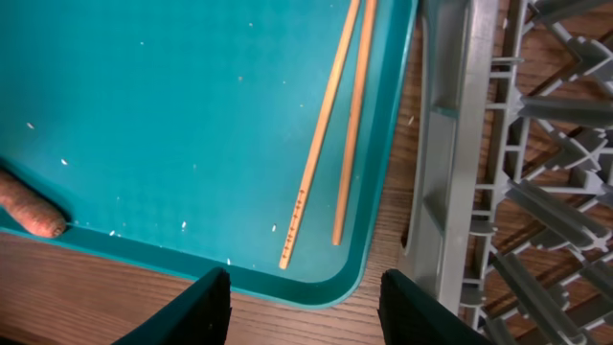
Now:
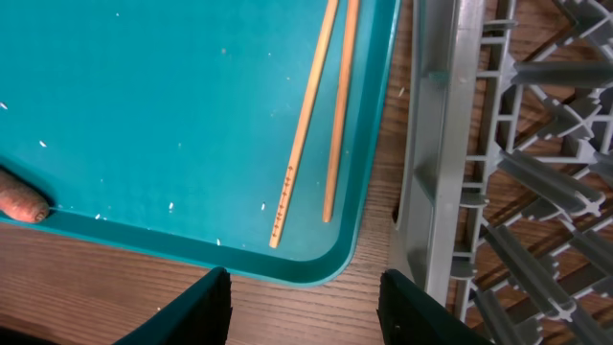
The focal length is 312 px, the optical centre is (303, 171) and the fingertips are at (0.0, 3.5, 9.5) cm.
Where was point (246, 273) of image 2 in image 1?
[254, 293]
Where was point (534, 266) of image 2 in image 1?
[543, 296]
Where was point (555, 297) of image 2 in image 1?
[564, 329]
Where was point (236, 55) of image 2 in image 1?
[251, 83]
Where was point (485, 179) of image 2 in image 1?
[493, 207]
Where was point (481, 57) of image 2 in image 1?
[489, 89]
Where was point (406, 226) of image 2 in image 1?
[415, 251]
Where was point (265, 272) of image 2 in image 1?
[274, 293]
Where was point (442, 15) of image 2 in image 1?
[451, 50]
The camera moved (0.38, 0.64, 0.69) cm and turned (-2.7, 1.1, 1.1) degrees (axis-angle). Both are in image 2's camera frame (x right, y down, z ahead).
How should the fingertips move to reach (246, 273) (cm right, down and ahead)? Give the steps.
Same point in image 1: (254, 293)
Lens distortion: small
Without the rotation = (254, 293) rotated by (2.7, -1.1, -1.1) degrees = (251, 278)
Disparity in x = 251 - 246 = 5 px, too small to triangulate
Estimated depth ≈ 26.2 cm
Right of the camera = (x - centre x) · depth / focal length = (246 - 303) · 26.2 / 312 = -4.8 cm
Down from the camera = (y - centre y) · depth / focal length = (273 - 171) · 26.2 / 312 = 8.6 cm
From the fingertips = (right, down, depth) - fingertips = (-4.8, 8.6, 26.2) - (0.0, 3.5, 9.5) = (-4.8, 5.1, 16.7) cm
If I closed now, would that point be between the fingertips? no
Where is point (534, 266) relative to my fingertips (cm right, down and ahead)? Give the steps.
Same point in image 1: (543, 296)
Lens distortion: small
Without the rotation = (543, 296) rotated by (2.7, -1.1, -1.1) degrees = (532, 273)
Disparity in y = 273 - 266 = 7 px, too small to triangulate
Estimated depth ≈ 16.9 cm
Right of the camera ≈ 12.7 cm
Down from the camera ≈ 5.2 cm
From the fingertips = (right, down, depth) - fingertips = (12.7, 5.2, 16.9) - (0.0, 3.5, 9.5) = (12.7, 1.7, 7.4) cm
If I closed now, would that point be between the fingertips? no
